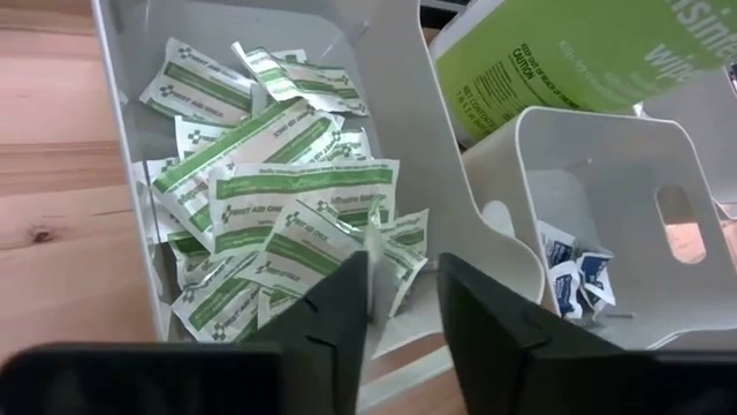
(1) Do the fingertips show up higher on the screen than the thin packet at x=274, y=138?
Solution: No.
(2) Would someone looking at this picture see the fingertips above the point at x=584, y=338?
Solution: Yes.
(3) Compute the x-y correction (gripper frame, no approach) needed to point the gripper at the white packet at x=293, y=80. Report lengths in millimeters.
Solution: The alignment correction needed for the white packet at x=293, y=80 in the gripper's frame is 46 mm to the left and 53 mm up.
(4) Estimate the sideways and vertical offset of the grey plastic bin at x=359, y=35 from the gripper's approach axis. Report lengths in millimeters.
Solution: Shift 17 mm to the left and 78 mm up.
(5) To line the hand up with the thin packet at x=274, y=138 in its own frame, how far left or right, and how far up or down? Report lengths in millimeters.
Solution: To line the gripper up with the thin packet at x=274, y=138 in its own frame, it should move 52 mm to the left and 29 mm up.
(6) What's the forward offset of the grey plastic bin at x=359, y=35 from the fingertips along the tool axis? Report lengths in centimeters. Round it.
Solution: About 15 cm, forward only.
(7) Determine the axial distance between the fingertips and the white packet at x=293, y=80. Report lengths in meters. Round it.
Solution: 0.08 m.
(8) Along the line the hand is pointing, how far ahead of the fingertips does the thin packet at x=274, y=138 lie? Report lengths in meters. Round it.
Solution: Roughly 0.07 m.
